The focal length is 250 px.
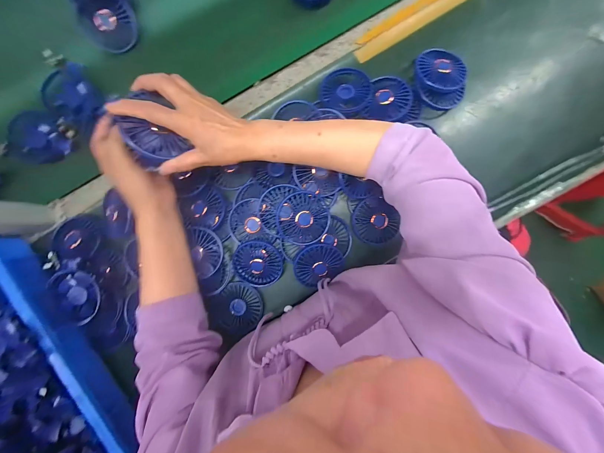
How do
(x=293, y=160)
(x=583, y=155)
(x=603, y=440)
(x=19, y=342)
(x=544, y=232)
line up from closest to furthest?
(x=603, y=440) → (x=293, y=160) → (x=19, y=342) → (x=583, y=155) → (x=544, y=232)

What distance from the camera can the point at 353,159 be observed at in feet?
1.052

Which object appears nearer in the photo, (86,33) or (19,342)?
(19,342)

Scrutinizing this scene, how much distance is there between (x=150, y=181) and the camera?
332mm

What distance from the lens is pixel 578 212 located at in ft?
3.551

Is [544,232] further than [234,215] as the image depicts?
Yes

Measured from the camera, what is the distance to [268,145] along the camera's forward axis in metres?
0.319

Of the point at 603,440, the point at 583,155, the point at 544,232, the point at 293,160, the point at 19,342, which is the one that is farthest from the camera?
the point at 544,232

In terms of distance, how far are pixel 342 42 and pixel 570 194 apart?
1.156m

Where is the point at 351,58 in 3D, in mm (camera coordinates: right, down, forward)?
(86, -291, 442)

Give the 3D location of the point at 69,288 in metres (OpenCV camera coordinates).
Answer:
(-0.384, 0.103, 0.421)

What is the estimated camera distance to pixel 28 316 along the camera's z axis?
37.9 centimetres

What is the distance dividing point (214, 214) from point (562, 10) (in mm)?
698

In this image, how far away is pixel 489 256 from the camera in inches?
7.97

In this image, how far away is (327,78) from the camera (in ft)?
1.443

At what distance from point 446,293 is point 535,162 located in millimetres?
405

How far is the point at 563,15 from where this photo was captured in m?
0.441

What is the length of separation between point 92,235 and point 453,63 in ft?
2.224

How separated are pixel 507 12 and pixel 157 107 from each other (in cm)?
59.0

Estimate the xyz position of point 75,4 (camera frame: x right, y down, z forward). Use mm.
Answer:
(-369, -363, 415)

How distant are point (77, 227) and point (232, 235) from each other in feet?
0.899

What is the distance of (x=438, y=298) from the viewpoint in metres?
0.200

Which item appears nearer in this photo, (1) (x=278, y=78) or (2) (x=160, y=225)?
(2) (x=160, y=225)
